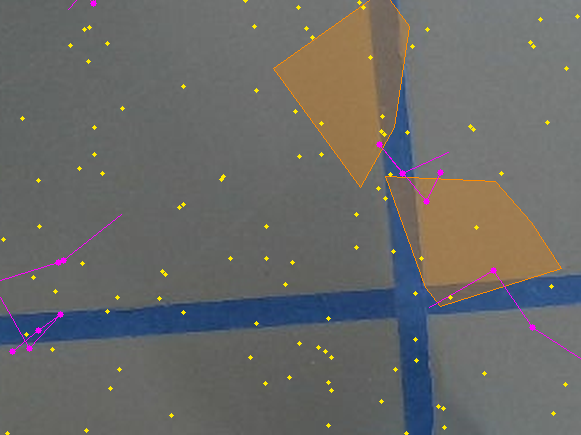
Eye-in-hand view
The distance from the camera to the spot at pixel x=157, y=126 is 289 millimeters.
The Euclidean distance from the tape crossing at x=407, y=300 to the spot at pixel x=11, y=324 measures 135 millimeters.
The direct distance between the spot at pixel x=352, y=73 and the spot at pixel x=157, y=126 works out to 69 millimeters.
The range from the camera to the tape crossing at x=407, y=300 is 273 millimeters.
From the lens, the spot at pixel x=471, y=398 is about 268 millimeters away.
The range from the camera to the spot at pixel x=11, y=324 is 294 millimeters.
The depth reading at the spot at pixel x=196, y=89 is 288 millimeters.
